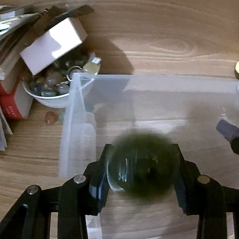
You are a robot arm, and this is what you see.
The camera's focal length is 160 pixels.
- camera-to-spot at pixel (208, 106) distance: 0.204 m.
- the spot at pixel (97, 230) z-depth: 0.136 m.
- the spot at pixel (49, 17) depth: 0.141 m.
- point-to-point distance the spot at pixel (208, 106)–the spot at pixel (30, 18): 0.254 m.
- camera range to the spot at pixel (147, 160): 0.093 m.
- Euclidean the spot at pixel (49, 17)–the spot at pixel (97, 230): 0.226 m.
